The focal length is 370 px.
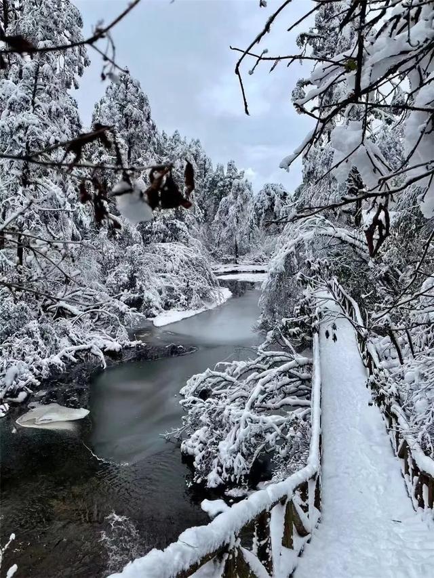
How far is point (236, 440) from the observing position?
9172 mm

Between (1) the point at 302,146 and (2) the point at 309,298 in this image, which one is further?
(2) the point at 309,298

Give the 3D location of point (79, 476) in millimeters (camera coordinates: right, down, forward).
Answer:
(-3643, 4965, 9867)

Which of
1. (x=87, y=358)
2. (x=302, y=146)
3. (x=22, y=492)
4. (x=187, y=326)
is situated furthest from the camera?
(x=187, y=326)

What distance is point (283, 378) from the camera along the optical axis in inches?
443

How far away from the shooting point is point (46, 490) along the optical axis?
926cm

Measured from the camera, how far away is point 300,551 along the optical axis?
3721 mm

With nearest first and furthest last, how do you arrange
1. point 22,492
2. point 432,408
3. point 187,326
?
point 432,408 → point 22,492 → point 187,326

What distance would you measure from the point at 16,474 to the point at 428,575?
9.83 meters

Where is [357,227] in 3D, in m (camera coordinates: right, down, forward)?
(0.90, -0.40, 2.38)

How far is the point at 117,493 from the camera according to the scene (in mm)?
9242

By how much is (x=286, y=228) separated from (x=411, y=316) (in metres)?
9.58

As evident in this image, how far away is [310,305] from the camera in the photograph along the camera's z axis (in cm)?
1131

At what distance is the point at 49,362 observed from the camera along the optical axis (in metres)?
12.3

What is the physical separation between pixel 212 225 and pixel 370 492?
52.2 metres

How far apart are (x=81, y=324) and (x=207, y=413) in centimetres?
653

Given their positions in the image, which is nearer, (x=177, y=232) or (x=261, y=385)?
(x=261, y=385)

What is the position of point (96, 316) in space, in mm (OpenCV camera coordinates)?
(-4910, 1106, 15172)

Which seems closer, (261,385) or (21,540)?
(21,540)

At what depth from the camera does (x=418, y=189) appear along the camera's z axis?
282 inches

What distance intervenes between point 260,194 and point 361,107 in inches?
1277

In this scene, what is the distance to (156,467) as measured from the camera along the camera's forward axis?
1040cm

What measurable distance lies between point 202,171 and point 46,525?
54661mm
